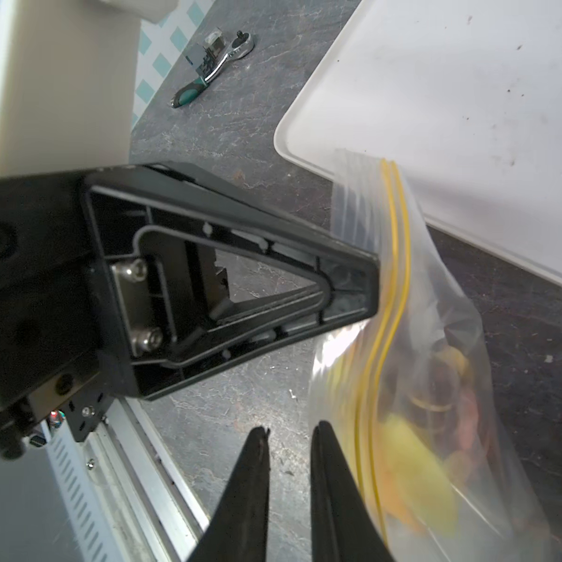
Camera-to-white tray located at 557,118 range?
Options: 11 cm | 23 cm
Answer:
23 cm
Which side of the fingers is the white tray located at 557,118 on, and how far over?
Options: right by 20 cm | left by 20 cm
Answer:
right by 20 cm
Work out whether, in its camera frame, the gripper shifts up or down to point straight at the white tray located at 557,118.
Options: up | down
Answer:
up
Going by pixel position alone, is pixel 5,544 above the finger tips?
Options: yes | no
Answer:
no
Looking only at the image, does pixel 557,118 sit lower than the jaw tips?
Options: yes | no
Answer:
no
